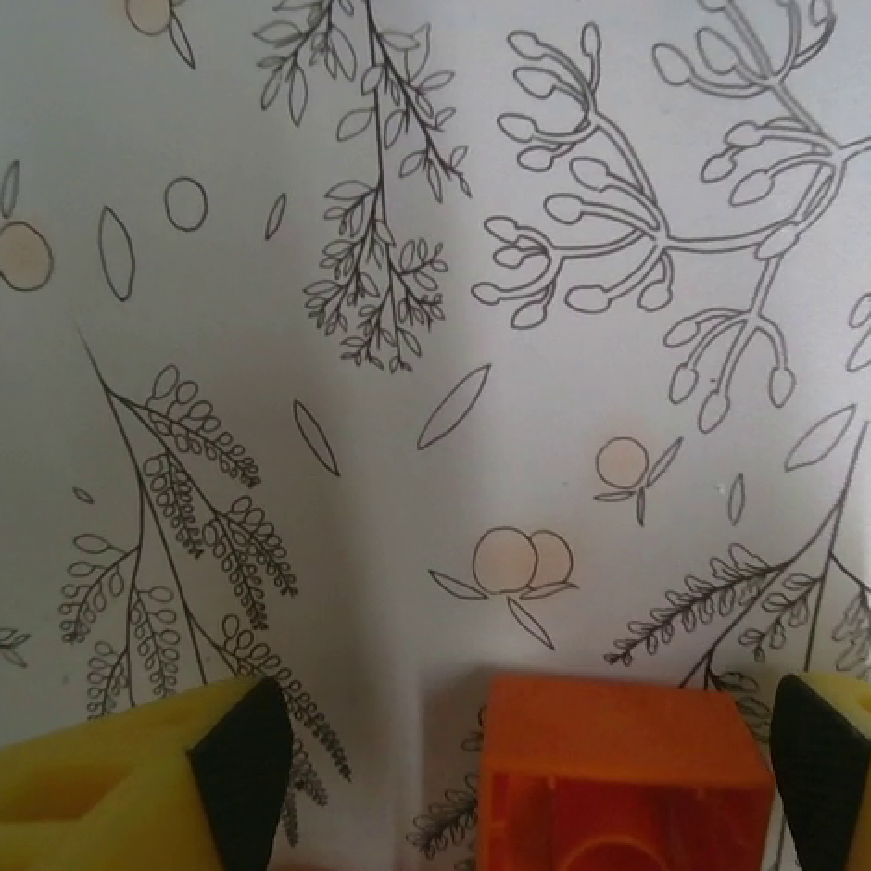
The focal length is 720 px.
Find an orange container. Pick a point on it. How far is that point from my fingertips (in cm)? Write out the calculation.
Where the fingertips would meet: at (529, 710), depth ≈ 9.4 cm
Orange container: at (618, 786), depth ≈ 8.4 cm
Forward = object depth - fingertip depth = 8.4 - 9.4 = -1.0 cm
Right of the fingertips ≈ 1.0 cm
Down from the fingertips ≈ 0.6 cm
Total distance = sqrt(forward^2 + right^2 + down^2) = sqrt((-1.0)^2 + 1.0^2 + 0.6^2) = 1.5 cm
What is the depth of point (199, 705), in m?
0.08
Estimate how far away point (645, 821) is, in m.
0.08
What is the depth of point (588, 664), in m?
0.10
